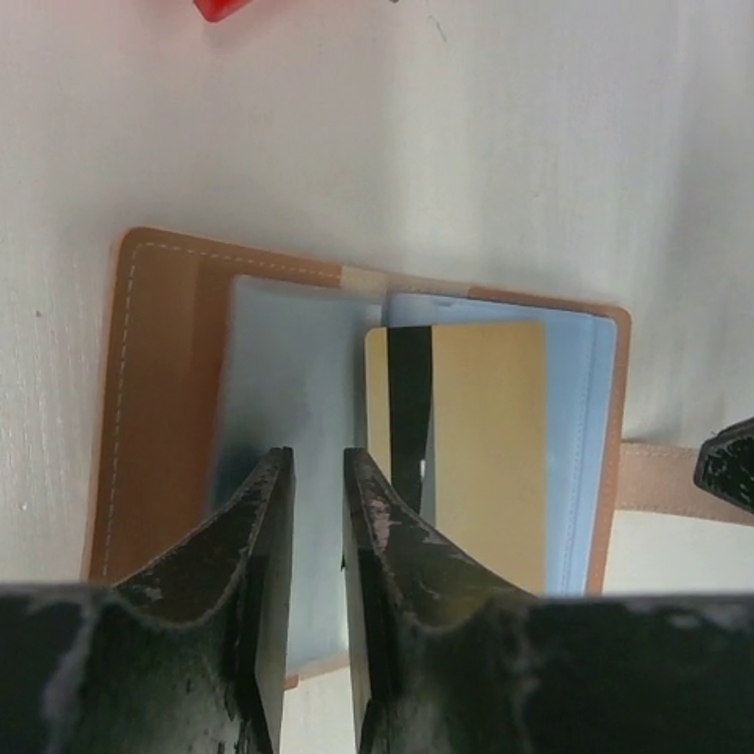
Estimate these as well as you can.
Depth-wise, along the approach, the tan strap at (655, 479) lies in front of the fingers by 3 cm.
